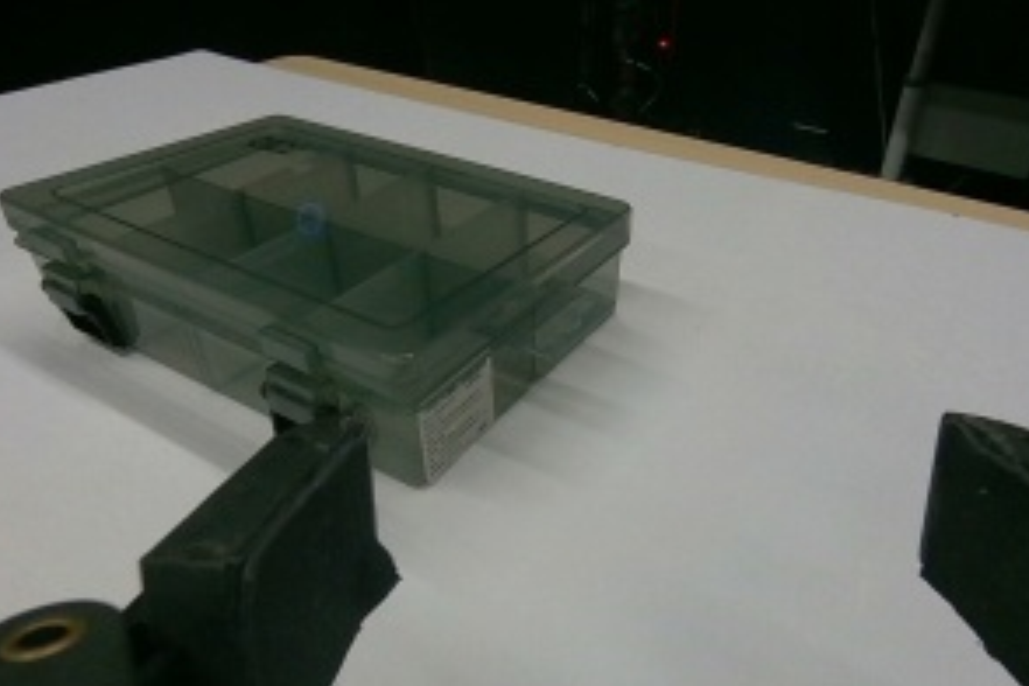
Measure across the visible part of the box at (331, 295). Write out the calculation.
Real span: about 21.1 cm
Endpoints: (4, 212), (564, 354)
Apparent span = sqrt((564 - 4)^2 + (354 - 212)^2) = 578 px
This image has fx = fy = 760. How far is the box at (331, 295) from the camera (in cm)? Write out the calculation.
Depth = focal length * real span / apparent span = 760 * 21.1 / 578 = 27.7 cm
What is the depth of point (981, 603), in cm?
8.6
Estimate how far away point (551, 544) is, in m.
0.218
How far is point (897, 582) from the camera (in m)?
0.209
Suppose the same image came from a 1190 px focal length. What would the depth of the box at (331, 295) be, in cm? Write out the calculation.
Depth = focal length * real span / apparent span = 1190 * 21.1 / 578 = 43.4 cm
